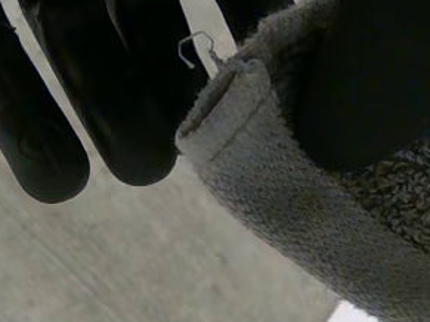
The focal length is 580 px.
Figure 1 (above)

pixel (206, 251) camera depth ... 30 inches
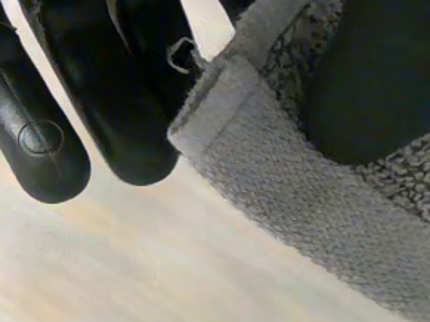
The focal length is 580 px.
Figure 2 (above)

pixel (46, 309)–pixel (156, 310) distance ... 4 inches
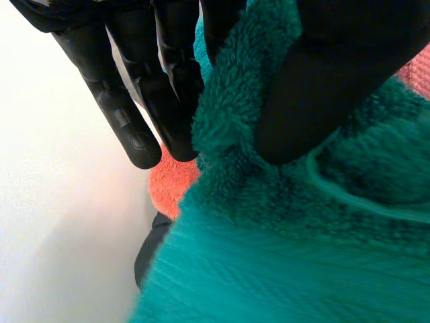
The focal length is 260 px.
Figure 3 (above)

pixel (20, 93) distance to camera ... 16 inches
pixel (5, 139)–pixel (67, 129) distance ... 3 inches
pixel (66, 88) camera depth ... 17 inches
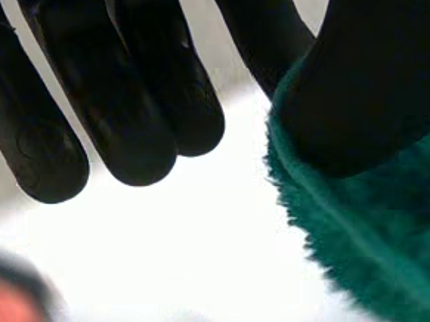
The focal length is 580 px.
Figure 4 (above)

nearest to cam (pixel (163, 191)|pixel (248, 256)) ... Pixel (248, 256)
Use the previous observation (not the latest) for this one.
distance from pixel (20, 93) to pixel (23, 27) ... 4 inches
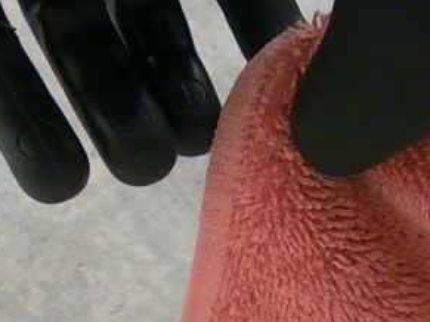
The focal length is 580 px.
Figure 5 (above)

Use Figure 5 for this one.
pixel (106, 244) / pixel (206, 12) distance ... 13 inches
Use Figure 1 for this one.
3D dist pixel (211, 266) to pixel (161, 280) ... 3 inches
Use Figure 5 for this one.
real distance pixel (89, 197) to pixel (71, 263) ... 3 inches
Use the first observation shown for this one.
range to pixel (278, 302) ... 30 inches
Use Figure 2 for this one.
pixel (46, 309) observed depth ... 20 inches
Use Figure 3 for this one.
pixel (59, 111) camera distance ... 17 inches
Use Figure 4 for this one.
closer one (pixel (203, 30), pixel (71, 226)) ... Pixel (71, 226)
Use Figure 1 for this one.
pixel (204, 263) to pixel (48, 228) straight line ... 8 inches
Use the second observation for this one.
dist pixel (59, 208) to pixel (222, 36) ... 9 inches
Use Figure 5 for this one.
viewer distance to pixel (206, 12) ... 30 inches
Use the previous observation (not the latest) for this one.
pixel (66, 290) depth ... 15 inches
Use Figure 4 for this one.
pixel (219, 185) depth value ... 18 inches
